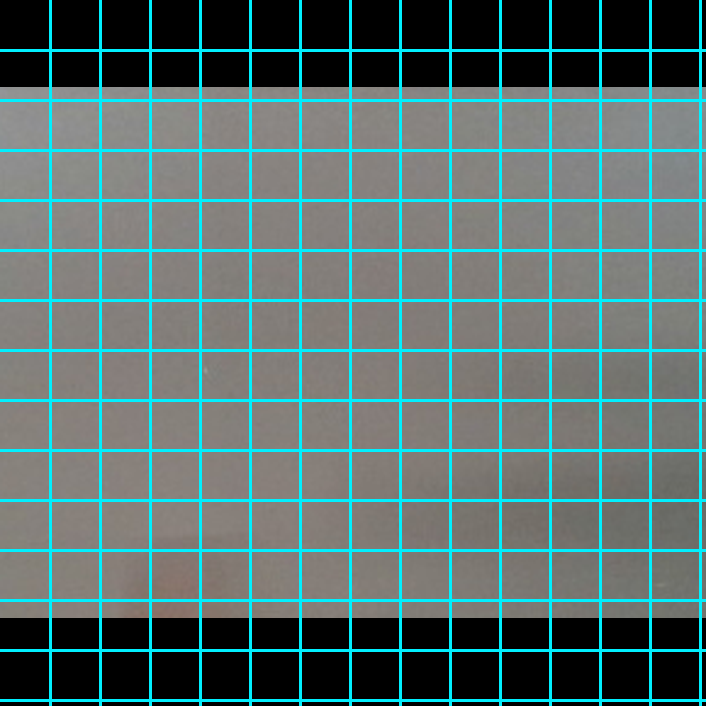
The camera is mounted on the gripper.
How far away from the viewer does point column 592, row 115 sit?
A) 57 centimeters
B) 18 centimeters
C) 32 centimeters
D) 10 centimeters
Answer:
A
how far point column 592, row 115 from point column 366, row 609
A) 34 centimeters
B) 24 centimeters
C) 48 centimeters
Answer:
A
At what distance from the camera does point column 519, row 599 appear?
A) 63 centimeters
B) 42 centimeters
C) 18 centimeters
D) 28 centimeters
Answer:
A
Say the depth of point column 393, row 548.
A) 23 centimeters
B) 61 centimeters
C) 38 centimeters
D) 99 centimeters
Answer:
B
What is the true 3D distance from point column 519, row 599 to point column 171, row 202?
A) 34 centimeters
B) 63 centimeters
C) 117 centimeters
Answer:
A
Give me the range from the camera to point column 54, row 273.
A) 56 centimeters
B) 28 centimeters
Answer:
A
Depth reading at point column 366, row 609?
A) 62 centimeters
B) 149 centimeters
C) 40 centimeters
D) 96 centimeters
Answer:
A
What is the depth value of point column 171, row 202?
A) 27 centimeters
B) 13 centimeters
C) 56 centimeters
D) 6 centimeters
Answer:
C
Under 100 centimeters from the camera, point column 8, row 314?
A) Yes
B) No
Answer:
A
